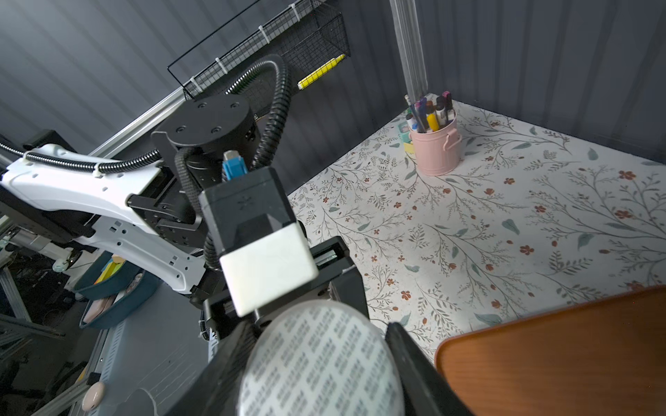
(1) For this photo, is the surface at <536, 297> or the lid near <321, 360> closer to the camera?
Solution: lid near <321, 360>
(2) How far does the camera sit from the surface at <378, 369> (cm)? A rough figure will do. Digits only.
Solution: 7
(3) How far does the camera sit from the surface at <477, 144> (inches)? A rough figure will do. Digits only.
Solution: 21
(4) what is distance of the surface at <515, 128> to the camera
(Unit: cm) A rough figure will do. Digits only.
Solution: 52
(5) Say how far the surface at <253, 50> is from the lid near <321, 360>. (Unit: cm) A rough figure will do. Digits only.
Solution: 65
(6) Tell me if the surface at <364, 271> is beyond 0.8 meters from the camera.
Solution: No
